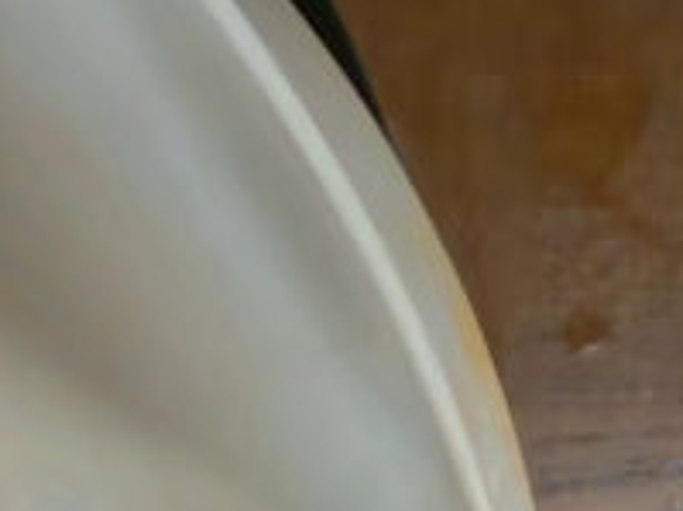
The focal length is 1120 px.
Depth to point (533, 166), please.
About 0.224 meters

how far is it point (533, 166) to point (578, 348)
About 0.039 meters

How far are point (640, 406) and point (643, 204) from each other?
About 0.043 meters

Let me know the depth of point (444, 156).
About 0.222 meters

